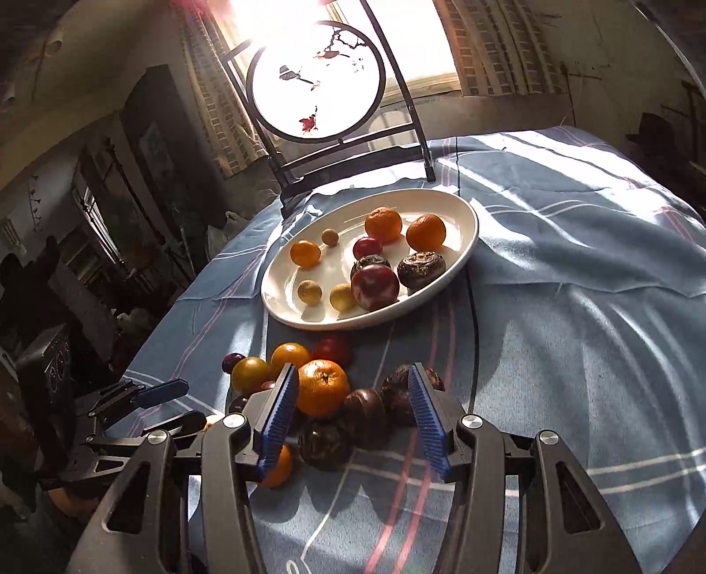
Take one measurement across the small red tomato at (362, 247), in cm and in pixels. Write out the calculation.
Physical span ~ 3.2 cm
Edge pixels: (352, 250), (381, 243)
Span in the image = sqrt((381 - 352)**2 + (250 - 243)**2) = 30 px
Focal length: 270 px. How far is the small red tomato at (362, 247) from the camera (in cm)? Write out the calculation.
Depth = focal length * physical span / span in the image = 270 * 3.2 / 30 = 28.8 cm
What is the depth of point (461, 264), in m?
0.207
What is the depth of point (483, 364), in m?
0.171
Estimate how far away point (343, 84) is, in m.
0.431
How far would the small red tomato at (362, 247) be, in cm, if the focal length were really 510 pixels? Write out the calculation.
Depth = focal length * physical span / span in the image = 510 * 3.2 / 30 = 54.4 cm
